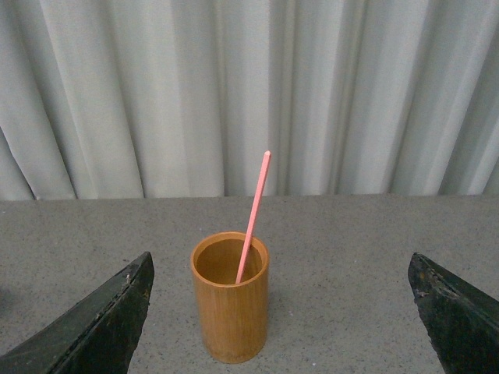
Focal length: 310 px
Let me know the depth of the cup at 232,309. Use inches.
11.8
Would the gripper have to move left or right to meet the cup at 232,309?
left
Where is the cup at 232,309 vertically relative to where my hand is pointing, in the wrist camera image? Use inches. Positive means down.
7.1
